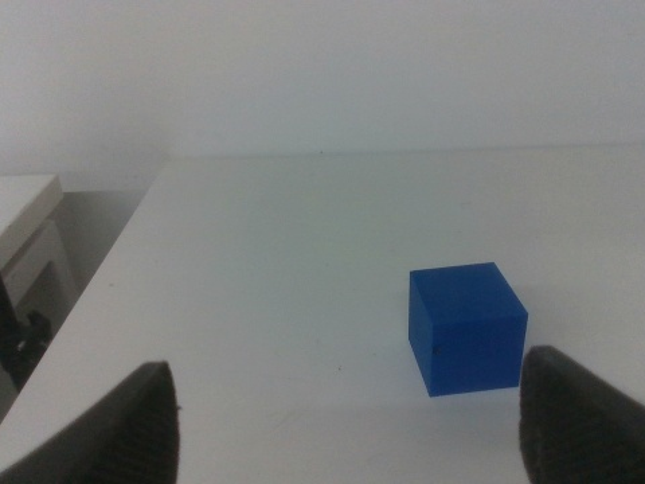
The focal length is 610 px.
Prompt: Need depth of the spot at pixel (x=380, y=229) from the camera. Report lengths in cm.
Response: 49.8 centimeters.

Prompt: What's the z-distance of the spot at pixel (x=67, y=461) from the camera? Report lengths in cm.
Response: 8.1 centimeters.

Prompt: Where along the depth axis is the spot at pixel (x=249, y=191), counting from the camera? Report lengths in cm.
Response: 58.2 centimeters.

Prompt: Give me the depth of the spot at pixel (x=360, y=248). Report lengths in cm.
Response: 47.5 centimeters.

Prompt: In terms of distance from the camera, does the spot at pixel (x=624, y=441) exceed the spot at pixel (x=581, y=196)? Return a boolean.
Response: False

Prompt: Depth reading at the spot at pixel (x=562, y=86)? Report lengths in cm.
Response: 59.5 centimeters.

